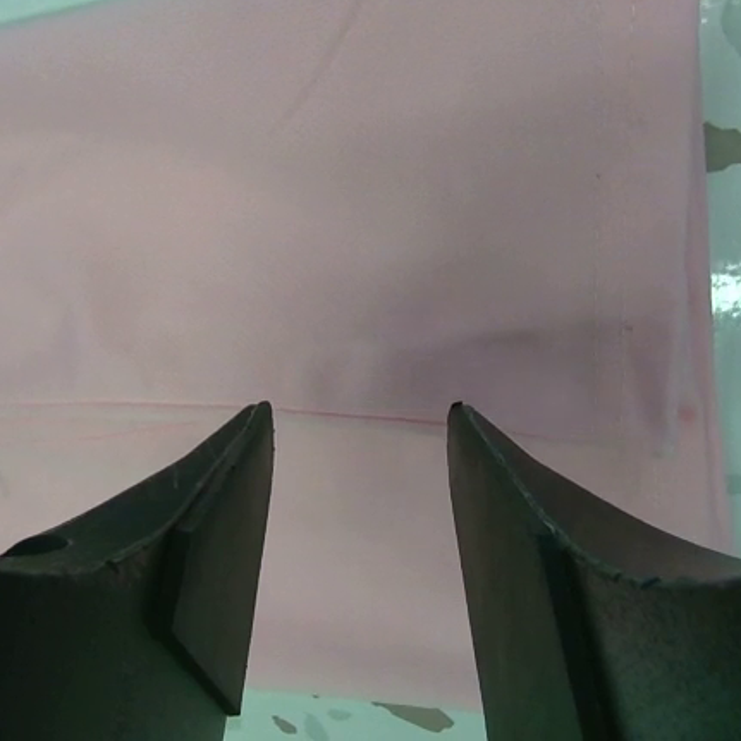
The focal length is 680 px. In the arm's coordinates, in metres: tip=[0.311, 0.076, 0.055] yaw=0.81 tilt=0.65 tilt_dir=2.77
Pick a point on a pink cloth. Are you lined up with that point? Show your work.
Pink cloth: pixel (382, 181)
Spot straight below the gripper: (403, 359)
Offset right in the picture ≈ -0.007 m
Offset up in the picture ≈ 0.049 m
Picture right, in the arm's axes = (cos(yaw), sin(yaw)) = (cos(0.81), sin(0.81)) = (0.689, 0.724)
Picture up, in the arm's axes = (-sin(yaw), cos(yaw)) = (-0.724, 0.689)
Move = offset right * picture right + offset up * picture up = -0.007 * (0.689, 0.724) + 0.049 * (-0.724, 0.689) = (-0.040, 0.029) m
New position = tip + move = (0.311, 0.076) + (-0.040, 0.029) = (0.271, 0.105) m
Length of the move = sqrt((-0.040)^2 + 0.029^2) = 0.049 m
Lined up (within 0.02 m)? 0.049 >= 0.02, so no
